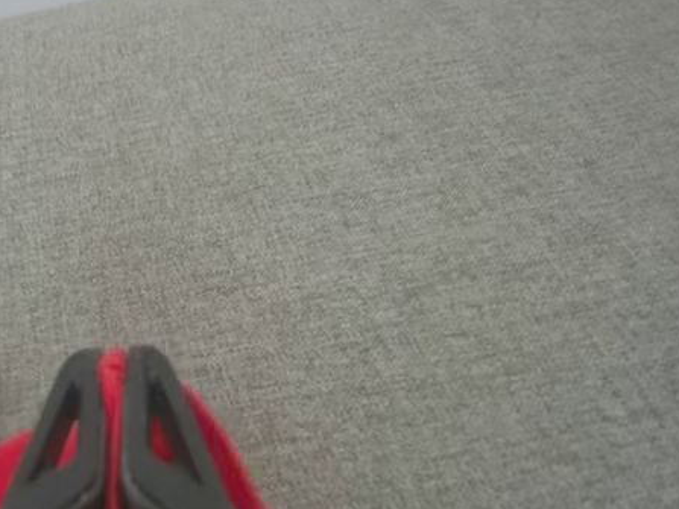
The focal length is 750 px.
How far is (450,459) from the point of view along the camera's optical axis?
0.404 ft

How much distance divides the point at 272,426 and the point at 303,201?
5.6 cm

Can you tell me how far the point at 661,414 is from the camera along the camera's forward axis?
0.136 meters

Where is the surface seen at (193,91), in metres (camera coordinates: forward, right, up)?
(0.189, -0.036, 0.041)

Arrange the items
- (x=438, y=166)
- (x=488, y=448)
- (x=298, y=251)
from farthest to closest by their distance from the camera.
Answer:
(x=438, y=166), (x=298, y=251), (x=488, y=448)

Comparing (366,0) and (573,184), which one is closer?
(573,184)

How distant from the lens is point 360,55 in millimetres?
209

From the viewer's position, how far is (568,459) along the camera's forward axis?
4.98 inches

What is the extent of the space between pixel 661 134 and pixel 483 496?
10.7cm

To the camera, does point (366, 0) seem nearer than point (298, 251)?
No

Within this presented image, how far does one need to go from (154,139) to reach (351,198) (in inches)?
1.89

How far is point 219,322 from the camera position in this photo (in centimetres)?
13.6

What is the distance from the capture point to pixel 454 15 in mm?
228

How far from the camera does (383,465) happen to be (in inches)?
4.74

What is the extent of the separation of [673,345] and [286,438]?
0.235ft

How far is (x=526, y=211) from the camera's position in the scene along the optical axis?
0.550ft

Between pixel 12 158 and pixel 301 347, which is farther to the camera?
pixel 12 158

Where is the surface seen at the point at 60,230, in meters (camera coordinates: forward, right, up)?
(0.147, -0.057, 0.006)

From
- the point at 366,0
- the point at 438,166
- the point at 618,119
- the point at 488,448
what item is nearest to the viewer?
the point at 488,448

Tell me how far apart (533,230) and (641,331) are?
0.094 feet

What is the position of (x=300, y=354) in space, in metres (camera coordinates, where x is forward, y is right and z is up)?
(0.133, -0.007, -0.017)

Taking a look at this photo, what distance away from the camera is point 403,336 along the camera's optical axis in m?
0.140

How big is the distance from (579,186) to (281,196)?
62 mm
